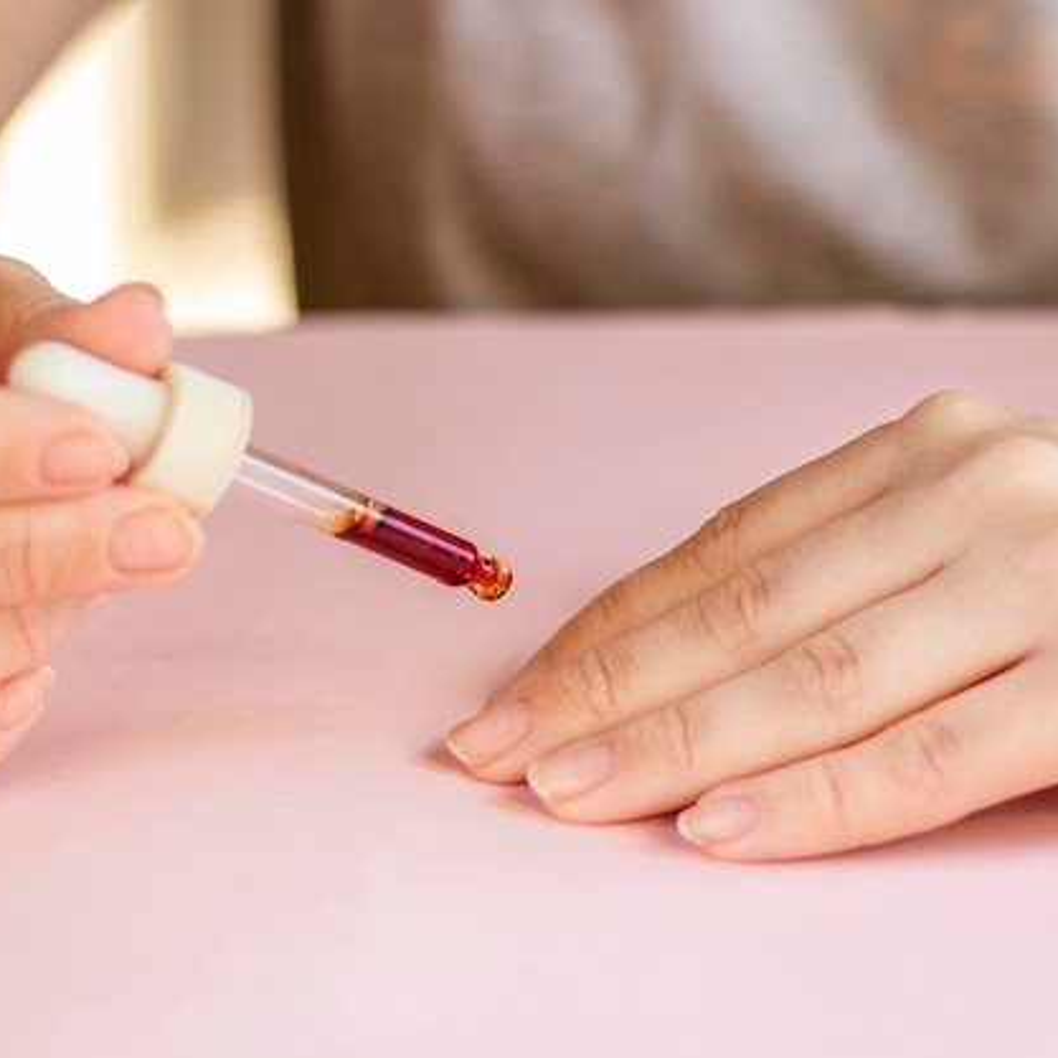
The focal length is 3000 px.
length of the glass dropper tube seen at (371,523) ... 2 inches
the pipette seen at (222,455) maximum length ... 3 inches
